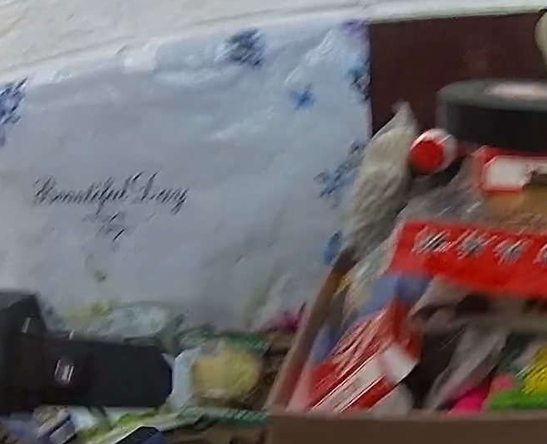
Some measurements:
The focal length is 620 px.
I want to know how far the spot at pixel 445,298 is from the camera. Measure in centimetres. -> about 22 centimetres
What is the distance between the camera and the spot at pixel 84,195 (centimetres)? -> about 55 centimetres
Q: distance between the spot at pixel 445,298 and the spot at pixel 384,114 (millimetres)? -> about 247 millimetres
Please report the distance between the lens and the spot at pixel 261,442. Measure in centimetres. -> about 38 centimetres
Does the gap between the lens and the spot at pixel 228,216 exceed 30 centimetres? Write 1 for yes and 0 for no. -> 1
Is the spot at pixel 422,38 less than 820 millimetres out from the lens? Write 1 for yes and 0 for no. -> 1
